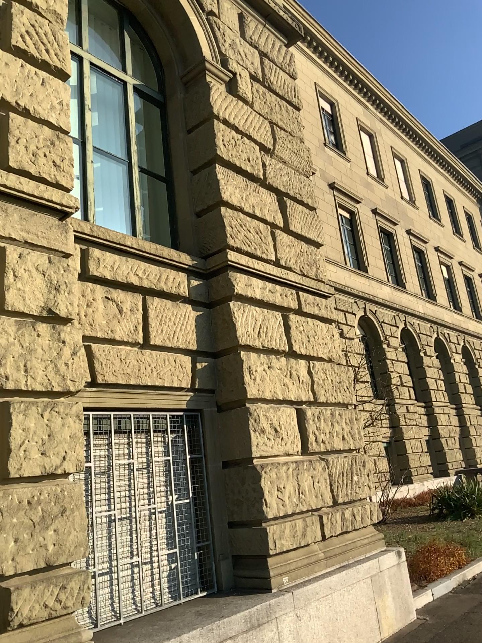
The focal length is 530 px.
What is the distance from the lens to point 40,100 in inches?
156

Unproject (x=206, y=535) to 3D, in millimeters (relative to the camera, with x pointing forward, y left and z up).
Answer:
(4699, 299, -1938)

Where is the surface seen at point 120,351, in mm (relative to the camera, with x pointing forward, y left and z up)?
(4328, 967, -300)

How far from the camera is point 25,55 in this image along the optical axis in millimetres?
3988

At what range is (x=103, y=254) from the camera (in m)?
4.44

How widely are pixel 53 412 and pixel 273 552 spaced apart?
249cm

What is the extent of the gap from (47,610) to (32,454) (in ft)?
2.82

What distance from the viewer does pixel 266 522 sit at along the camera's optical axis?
4.63 m

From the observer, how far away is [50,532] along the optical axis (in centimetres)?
309

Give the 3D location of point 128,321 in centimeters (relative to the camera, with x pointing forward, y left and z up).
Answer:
(450, 94, -6)

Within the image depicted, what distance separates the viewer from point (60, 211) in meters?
3.85

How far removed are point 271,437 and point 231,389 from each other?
22.7 inches

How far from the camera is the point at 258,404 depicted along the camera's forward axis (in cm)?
498

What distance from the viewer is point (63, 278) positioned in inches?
145

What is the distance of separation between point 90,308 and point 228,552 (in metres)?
2.39

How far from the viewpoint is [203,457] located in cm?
488
